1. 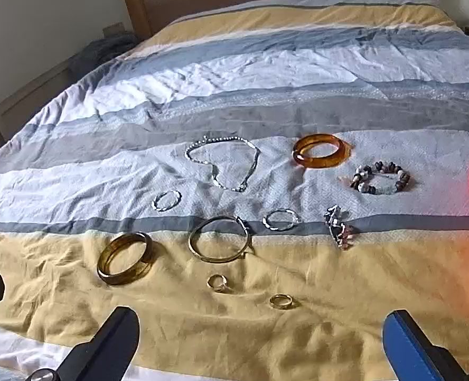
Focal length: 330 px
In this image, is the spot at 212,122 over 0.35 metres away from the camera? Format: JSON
{"value": true}
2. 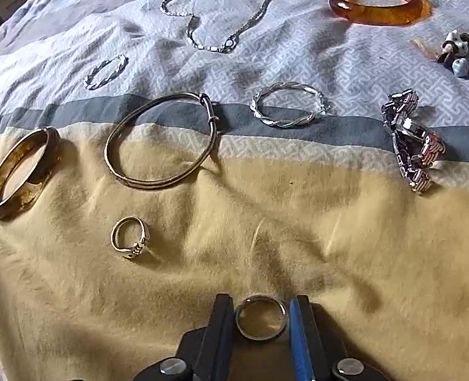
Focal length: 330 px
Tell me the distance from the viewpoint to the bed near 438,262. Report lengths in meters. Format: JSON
{"value_m": 0.099}
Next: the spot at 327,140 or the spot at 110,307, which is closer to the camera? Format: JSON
{"value": "spot at 110,307"}
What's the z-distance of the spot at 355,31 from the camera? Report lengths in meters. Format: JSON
{"value_m": 0.193}
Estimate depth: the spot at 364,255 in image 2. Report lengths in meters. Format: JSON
{"value_m": 0.111}
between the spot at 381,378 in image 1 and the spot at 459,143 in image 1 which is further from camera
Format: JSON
{"value": "spot at 459,143 in image 1"}
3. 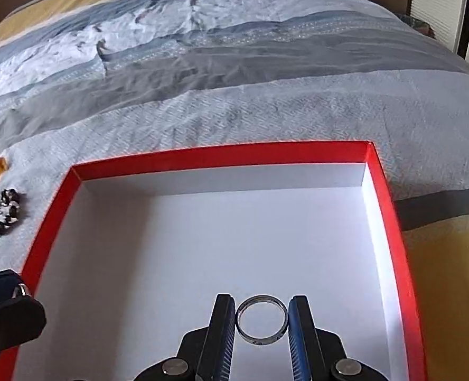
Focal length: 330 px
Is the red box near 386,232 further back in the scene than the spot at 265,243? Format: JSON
{"value": false}
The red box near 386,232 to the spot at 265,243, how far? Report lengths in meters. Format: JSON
{"value_m": 0.071}
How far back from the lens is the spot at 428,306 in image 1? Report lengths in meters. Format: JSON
{"value_m": 0.232}
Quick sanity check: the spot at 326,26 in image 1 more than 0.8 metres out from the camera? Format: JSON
{"value": true}
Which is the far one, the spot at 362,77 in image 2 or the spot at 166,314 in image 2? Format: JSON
{"value": "spot at 362,77 in image 2"}
